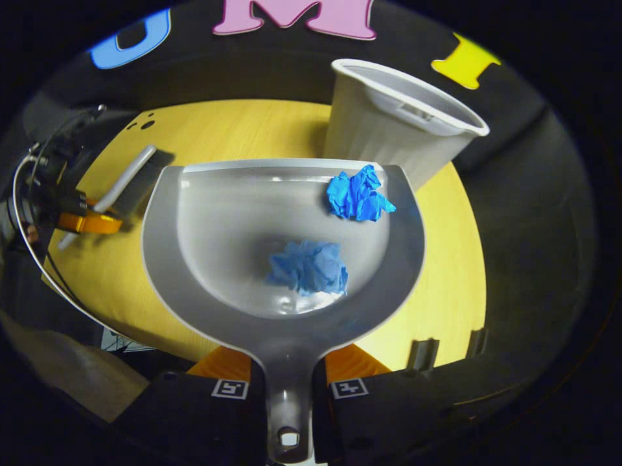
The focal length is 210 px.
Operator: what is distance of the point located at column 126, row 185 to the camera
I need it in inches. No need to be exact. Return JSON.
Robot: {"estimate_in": 7}
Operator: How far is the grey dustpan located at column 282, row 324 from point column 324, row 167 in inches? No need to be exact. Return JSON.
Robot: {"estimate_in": 6}
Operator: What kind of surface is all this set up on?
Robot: It is a yellow, wood-like tabletop with dark surroundings.
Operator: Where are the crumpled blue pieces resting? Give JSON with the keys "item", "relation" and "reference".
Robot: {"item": "crumpled blue pieces", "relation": "in", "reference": "grey dustpan"}
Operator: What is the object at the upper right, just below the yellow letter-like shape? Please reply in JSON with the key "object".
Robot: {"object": "light grey bin"}
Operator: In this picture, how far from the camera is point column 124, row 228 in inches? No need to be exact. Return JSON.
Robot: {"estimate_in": 12}
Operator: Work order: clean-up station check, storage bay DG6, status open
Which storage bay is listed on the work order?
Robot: Bay DG6
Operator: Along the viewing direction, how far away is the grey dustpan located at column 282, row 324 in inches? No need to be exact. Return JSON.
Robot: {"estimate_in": 5}
